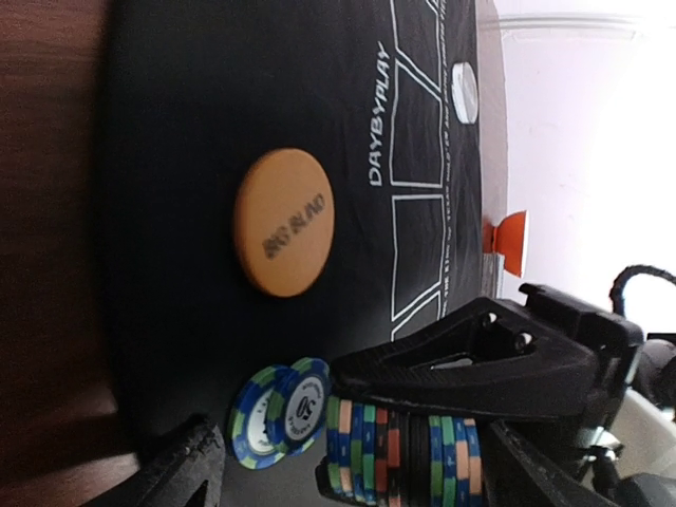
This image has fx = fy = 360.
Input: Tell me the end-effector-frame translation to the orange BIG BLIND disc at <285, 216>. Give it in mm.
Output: Left by 21 mm / up by 54 mm / forward by 43 mm.
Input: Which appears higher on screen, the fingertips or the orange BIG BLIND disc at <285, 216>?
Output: The orange BIG BLIND disc at <285, 216>.
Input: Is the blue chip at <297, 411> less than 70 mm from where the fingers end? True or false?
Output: True.
